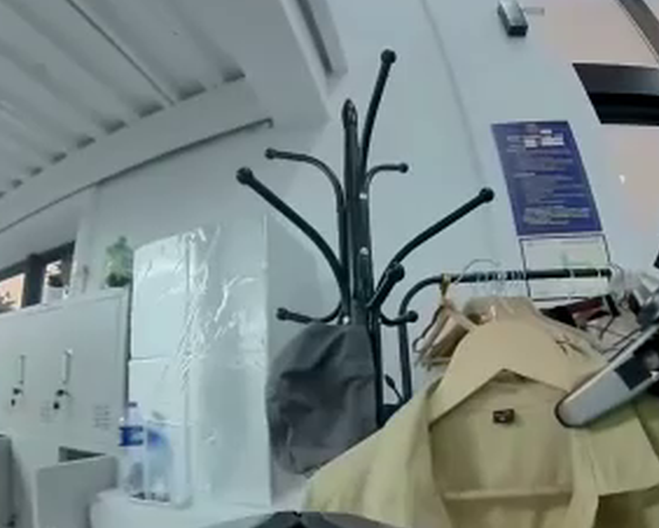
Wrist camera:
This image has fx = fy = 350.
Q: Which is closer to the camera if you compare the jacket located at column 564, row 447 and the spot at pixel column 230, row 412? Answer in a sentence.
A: Weighing the jacket located at column 564, row 447 against the spot at pixel column 230, row 412 for camera distance, the nearer is the jacket located at column 564, row 447.
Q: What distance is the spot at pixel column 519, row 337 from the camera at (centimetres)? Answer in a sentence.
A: The camera sees the spot at pixel column 519, row 337 at a depth of 29.5 centimetres.
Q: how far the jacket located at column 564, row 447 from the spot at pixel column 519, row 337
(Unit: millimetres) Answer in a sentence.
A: The actual distance between the jacket located at column 564, row 447 and the spot at pixel column 519, row 337 is close to 103 millimetres.
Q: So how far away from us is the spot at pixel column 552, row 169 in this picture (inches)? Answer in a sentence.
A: The estimated depth of the spot at pixel column 552, row 169 from the camera is 45.9 inches.
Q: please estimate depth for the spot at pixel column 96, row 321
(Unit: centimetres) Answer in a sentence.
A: Looking through the camera, the spot at pixel column 96, row 321 is about 89.0 centimetres away.
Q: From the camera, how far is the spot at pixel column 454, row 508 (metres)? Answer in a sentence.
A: From the viewpoint of this photo, the spot at pixel column 454, row 508 is 0.263 metres away.
